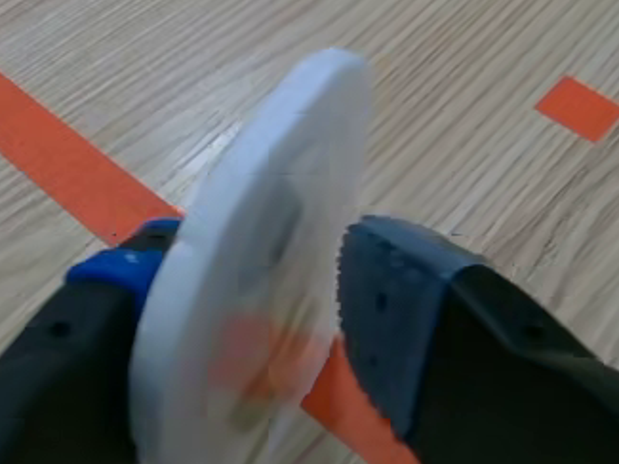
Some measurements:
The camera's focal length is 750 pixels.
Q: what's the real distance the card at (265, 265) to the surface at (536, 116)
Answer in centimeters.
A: Around 12.7 centimeters
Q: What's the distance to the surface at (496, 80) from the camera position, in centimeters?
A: Around 23.0 centimeters
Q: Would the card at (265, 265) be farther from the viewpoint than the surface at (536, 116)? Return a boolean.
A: False
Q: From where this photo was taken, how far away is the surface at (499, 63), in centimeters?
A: Around 23.4 centimeters
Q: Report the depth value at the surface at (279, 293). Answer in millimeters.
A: Around 136 millimeters
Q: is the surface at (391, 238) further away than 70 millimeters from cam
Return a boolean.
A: True
